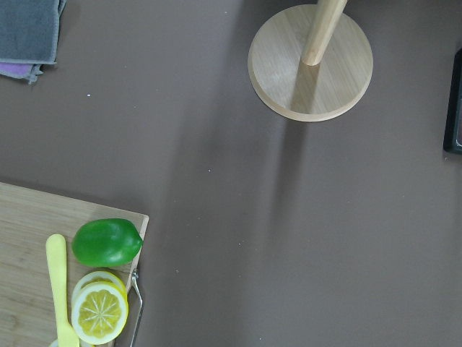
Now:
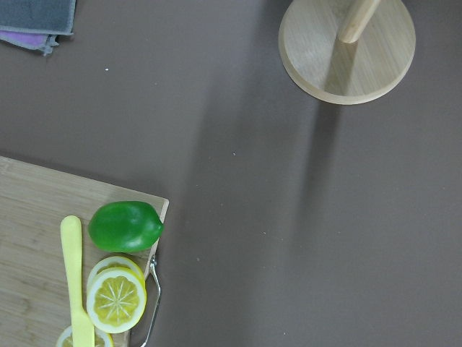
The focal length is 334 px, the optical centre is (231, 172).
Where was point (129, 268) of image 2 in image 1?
[111, 282]
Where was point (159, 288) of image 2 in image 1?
[141, 300]
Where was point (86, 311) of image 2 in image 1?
[71, 325]
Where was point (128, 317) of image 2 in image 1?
[111, 329]
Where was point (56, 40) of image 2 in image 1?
[40, 69]
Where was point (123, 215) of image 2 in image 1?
[103, 232]
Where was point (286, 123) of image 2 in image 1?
[257, 140]
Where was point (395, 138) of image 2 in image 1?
[358, 151]
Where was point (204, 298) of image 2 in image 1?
[184, 308]
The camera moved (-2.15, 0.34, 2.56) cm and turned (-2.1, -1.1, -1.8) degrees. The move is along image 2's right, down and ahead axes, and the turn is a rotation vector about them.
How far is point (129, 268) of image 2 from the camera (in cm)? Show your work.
In image 1: (111, 282)
Lens distortion: small
Corrected for the turn = (111, 282) rotated by (2.1, 1.1, 1.8) degrees = (116, 264)
Disparity in x = 116 - 129 = -13 px
Pixels from centre = 116 - 231 = -115 px
Depth = (focal length · move right - pixels from centre · move ahead) / disparity = (334 · (-2.15) - (-115) · 2.56) / (-13) = (-718.1 - (-294.4)) / (-13) = -423.7 / (-13) = 32.6 cm
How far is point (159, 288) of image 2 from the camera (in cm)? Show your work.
In image 1: (141, 300)
Lens distortion: small
Corrected for the turn = (141, 300) rotated by (2.1, 1.1, 1.8) degrees = (145, 283)
Disparity in x = 145 - 159 = -14 px
Pixels from centre = 145 - 231 = -86 px
Depth = (focal length · move right - pixels from centre · move ahead) / disparity = (334 · (-2.15) - (-86) · 2.56) / (-14) = (-718.1 - (-220.16)) / (-14) = -497.94 / (-14) = 35.6 cm
